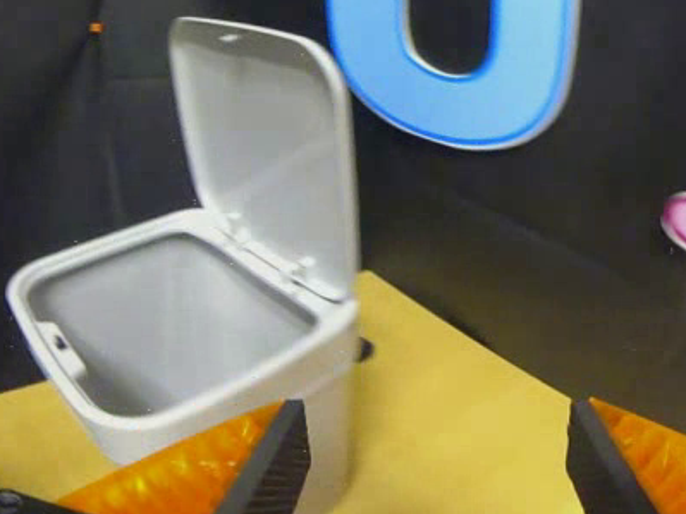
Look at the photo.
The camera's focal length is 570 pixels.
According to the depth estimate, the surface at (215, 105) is 16 inches from the camera.
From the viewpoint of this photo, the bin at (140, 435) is 11 inches away.
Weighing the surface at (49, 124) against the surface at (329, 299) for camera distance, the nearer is the surface at (329, 299).
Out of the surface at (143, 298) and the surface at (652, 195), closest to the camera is the surface at (652, 195).
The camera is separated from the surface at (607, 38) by 14 inches.
